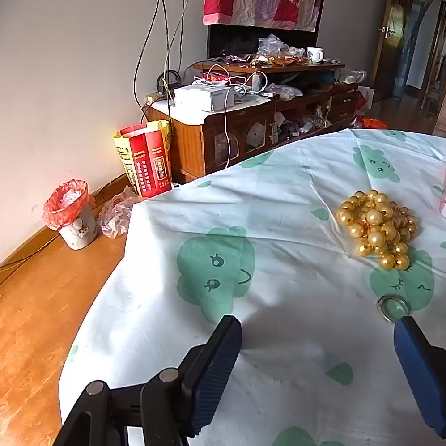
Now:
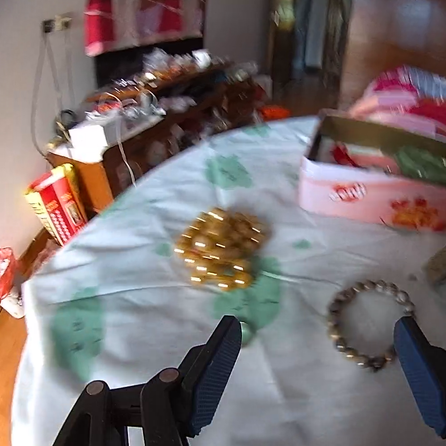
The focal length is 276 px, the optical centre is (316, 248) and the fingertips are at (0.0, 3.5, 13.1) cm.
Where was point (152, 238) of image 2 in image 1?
[308, 199]
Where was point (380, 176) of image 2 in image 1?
out of view
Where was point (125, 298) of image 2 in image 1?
[279, 247]
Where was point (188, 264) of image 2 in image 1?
[350, 233]
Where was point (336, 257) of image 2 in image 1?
out of view
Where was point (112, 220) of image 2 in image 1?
[258, 172]
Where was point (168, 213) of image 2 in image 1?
[322, 182]
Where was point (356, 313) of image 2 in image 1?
out of view
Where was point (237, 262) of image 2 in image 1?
[398, 245]
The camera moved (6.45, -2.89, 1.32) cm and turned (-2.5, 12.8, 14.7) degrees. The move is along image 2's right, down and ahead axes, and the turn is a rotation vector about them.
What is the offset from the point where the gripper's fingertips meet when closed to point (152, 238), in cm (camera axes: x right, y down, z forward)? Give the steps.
In image 1: (308, 199)
Lens distortion: too large to triangulate
Estimated depth ≈ 18.6 cm
Right of the camera ≈ -12.7 cm
Down from the camera ≈ -0.8 cm
From the fingertips = (right, down, depth) − fingertips = (-12.7, -0.8, 18.6) − (0.0, 3.5, 13.1) = (-12.7, -4.3, 5.5) cm
Would the fingertips close on that exact spot? no
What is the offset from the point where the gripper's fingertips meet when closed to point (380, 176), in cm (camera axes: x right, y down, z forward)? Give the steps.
In image 1: out of view, so can't triangulate
Estimated depth ≈ 21.2 cm
Right of the camera ≈ 5.1 cm
Down from the camera ≈ -5.8 cm
From the fingertips = (right, down, depth) − fingertips = (5.1, -5.8, 21.2) − (0.0, 3.5, 13.1) = (5.1, -9.3, 8.1) cm
Would the fingertips close on that exact spot? no
